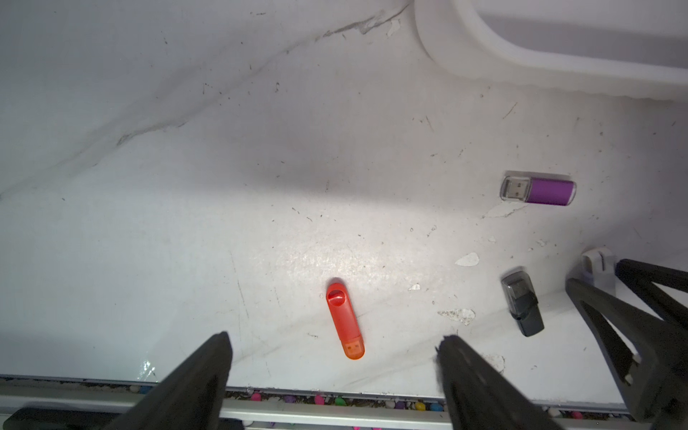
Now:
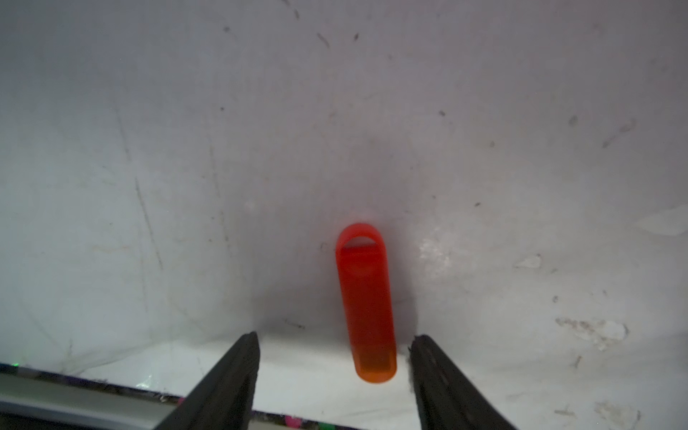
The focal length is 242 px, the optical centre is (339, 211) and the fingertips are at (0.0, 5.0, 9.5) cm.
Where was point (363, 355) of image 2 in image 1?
[348, 346]
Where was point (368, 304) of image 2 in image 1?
[344, 319]
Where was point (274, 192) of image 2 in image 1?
[296, 275]
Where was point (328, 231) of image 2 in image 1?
[321, 288]
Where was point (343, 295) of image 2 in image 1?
[332, 316]
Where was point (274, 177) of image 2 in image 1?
[296, 270]
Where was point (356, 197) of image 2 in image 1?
[331, 272]
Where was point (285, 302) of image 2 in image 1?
[306, 325]
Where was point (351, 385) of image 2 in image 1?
[346, 365]
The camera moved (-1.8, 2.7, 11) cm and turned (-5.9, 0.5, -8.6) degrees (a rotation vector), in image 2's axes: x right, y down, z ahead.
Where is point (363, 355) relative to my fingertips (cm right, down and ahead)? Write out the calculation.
Same point in image 1: (348, 346)
Lens distortion: small, but non-square pixels can throw off triangulation
Depth by eye ≈ 9.4 cm
Right of the camera ≈ 0.9 cm
Down from the camera ≈ 5.3 cm
Offset = (right, down, depth) − fingertips = (0.9, 5.3, 9.4) − (0.0, 5.0, 9.5) = (0.9, 0.3, -0.1) cm
Would closing now pinch that exact spot? yes
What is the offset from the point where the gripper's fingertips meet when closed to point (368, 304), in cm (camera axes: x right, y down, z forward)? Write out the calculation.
Same point in image 1: (344, 319)
Lens distortion: small, but non-square pixels can throw off triangulation
Depth by eye ≈ 8.6 cm
Right of the camera ≈ 1.0 cm
Down from the camera ≈ 3.1 cm
Offset = (right, down, depth) − fingertips = (1.0, 3.1, 8.6) − (0.0, 5.0, 9.5) = (1.0, -1.9, -0.9) cm
Would closing now pinch that exact spot? no
